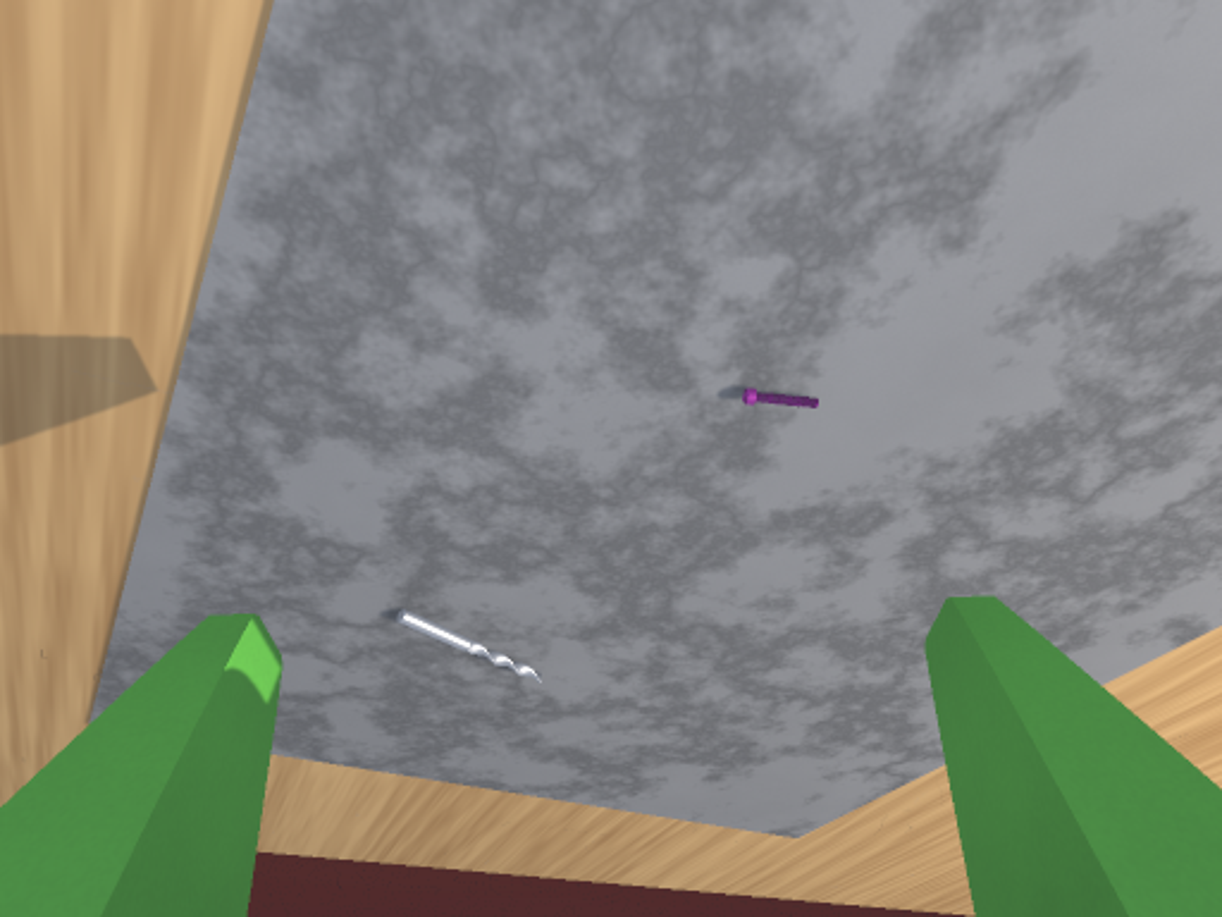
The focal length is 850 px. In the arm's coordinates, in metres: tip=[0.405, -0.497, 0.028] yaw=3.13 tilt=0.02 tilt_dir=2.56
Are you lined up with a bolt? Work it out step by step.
Bolt: pixel (784, 399)
Going straight down, the gripper lands at: (588, 280)
Error right in the picture ~ 0.051 m
Error up in the picture ~ -0.037 m
Picture right, in the arm's axes = (cos(yaw), sin(yaw)) = (cos(3.13), sin(3.13)) = (-1.000, 0.012)
Picture up, in the arm's axes = (-sin(yaw), cos(yaw)) = (-0.012, -1.000)
Move = error right * picture right + error up * picture up = 0.051 * (-1.000, 0.012) + (-0.037) * (-0.012, -1.000) = (-0.051, 0.038) m
Target = tip + move = (0.405, -0.497) + (-0.051, 0.038) = (0.354, -0.459) m
Length of the move = sqrt((-0.051)**2 + 0.038**2) = 0.064 m
Lined up (within 0.02 m)? 0.064 >= 0.02, so no
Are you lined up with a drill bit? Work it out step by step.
Drill bit: pixel (464, 643)
Going straight down, the gripper lands at: (588, 280)
Error right in the picture ~ -0.049 m
Error up in the picture ~ -0.157 m
Picture right, in the arm's axes = (cos(yaw), sin(yaw)) = (cos(3.13), sin(3.13)) = (-1.000, 0.012)
Picture up, in the arm's axes = (-sin(yaw), cos(yaw)) = (-0.012, -1.000)
Move = error right * picture right + error up * picture up = -0.049 * (-1.000, 0.012) + (-0.157) * (-0.012, -1.000) = (0.051, 0.156) m
Target = tip + move = (0.405, -0.497) + (0.051, 0.156) = (0.456, -0.341) m
Length of the move = sqrt(0.051**2 + 0.156**2) = 0.164 m
Lined up (within 0.02 m)? 0.164 >= 0.02, so no
